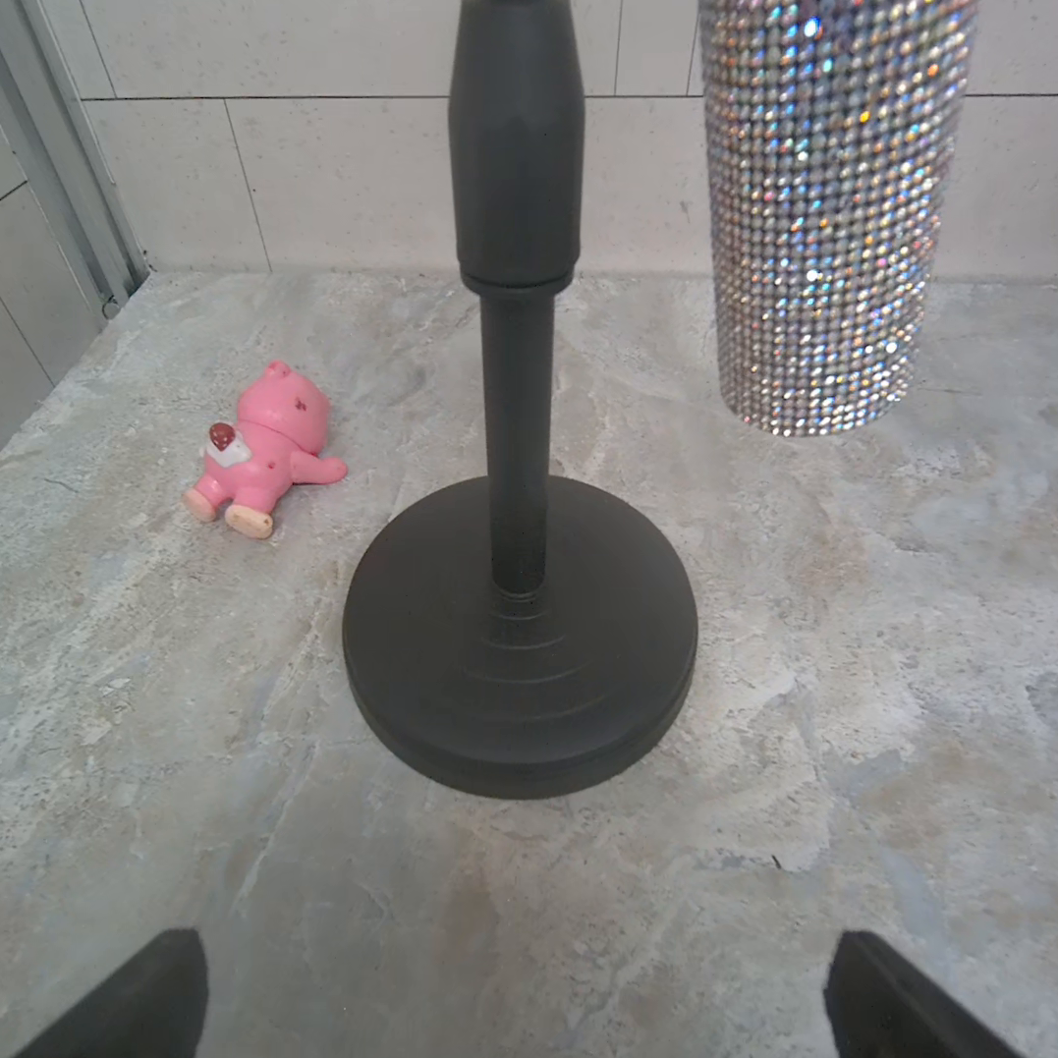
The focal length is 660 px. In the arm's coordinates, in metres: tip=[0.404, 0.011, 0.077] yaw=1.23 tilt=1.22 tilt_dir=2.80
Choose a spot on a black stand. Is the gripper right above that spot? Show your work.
Black stand: pixel (523, 607)
Where the gripper would land: (524, 1046)
Gap right in the image ≈ 0.000 m
Gap up in the image ≈ 0.101 m
Image right, in the arm's axes = (cos(yaw), sin(yaw)) = (cos(1.23), sin(1.23)) = (0.334, 0.942)
Image up, in the arm's axes = (-sin(yaw), cos(yaw)) = (-0.942, 0.334)
Move = gap right × image right + gap up × image up = 0.000 × (0.334, 0.942) + 0.101 × (-0.942, 0.334) = (-0.095, 0.034) m
New position = tip + move = (0.404, 0.011) + (-0.095, 0.034) = (0.309, 0.045) m
Distance to move = √((-0.095)² + 0.034²) = 0.101 m
Lined up (within 0.02 m)? 0.101 ≥ 0.02, so no
